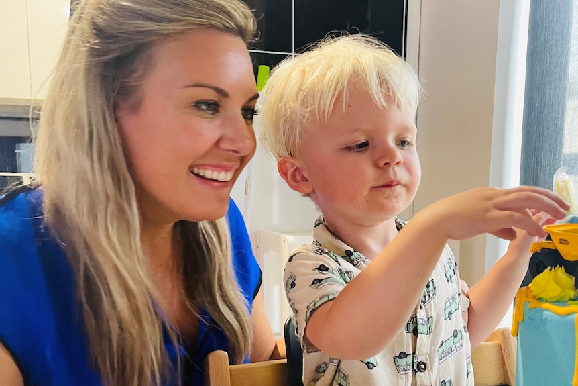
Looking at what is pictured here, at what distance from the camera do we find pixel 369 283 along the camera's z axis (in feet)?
1.30

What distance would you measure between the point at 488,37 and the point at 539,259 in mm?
706

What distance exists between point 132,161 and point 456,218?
315mm

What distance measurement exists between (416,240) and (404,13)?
2.99 ft

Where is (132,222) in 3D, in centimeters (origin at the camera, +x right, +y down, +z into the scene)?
(-17, 3, 52)

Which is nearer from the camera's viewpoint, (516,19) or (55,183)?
(55,183)

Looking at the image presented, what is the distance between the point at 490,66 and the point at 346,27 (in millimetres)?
332

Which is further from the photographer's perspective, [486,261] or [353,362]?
[486,261]

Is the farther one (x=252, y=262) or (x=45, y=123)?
(x=252, y=262)

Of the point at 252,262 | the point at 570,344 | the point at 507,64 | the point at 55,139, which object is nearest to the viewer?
the point at 570,344

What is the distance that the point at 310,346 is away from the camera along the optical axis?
0.50m

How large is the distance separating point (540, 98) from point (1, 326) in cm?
94

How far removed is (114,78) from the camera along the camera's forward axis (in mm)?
470

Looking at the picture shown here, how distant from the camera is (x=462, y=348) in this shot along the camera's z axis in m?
0.56

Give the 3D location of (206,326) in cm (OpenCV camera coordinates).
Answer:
(-10, 16, 58)

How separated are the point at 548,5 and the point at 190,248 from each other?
0.82 m

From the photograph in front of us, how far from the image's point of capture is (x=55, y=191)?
48 cm

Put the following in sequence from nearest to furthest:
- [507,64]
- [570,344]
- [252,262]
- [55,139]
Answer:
[570,344] → [55,139] → [252,262] → [507,64]

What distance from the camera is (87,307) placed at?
0.49m

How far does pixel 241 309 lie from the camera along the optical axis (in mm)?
624

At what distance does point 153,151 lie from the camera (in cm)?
49

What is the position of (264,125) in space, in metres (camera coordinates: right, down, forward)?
(-0.03, -0.08, 0.57)

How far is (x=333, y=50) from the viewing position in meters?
0.54
